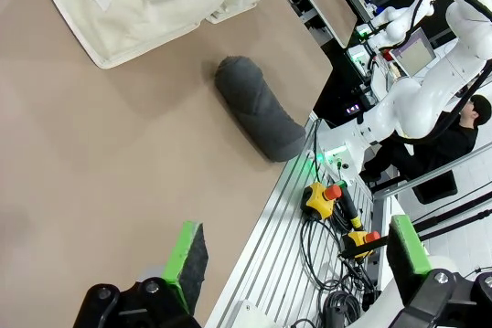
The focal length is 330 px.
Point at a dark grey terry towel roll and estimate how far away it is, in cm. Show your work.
Position in the image: (252, 102)
Edges: (224, 60), (294, 156)
Span in pixels = sqrt((294 - 224)^2 + (156 - 60)^2) = 119 px
True span: about 20.8 cm
Depth = focal length * true span / span in pixels = 330 * 20.8 / 119 = 57.7 cm
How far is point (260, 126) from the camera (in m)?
0.56
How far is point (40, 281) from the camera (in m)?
0.22
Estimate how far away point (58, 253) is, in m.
0.25
